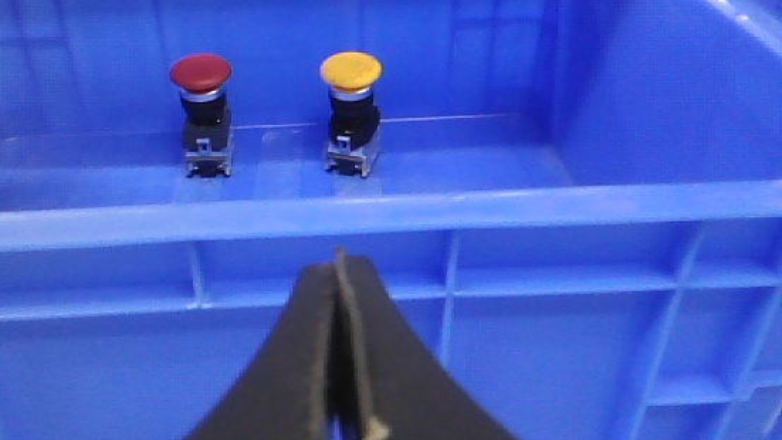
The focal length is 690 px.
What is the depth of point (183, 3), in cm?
45.3
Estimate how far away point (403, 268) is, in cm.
18.2
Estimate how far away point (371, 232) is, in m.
0.167
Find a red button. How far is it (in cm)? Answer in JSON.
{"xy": [202, 73], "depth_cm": 42.4}
